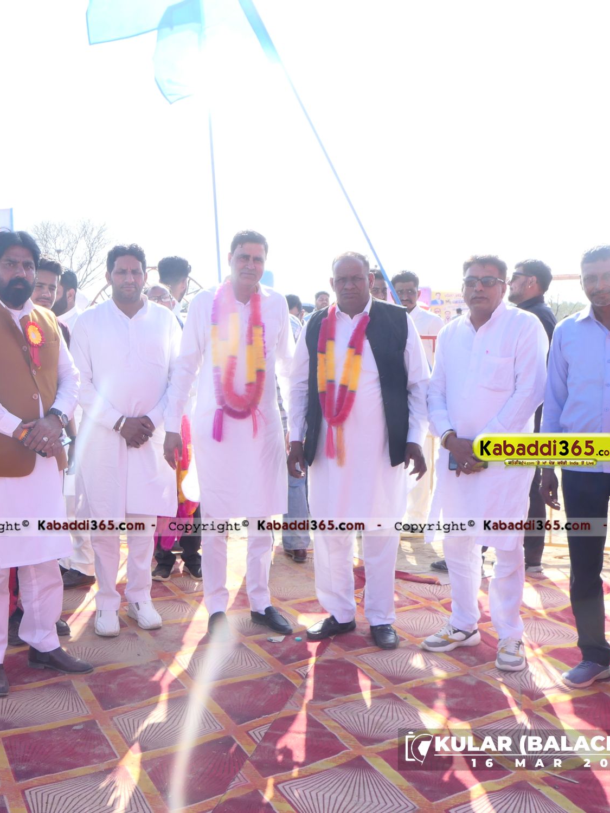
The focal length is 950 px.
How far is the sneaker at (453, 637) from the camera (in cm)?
419.4
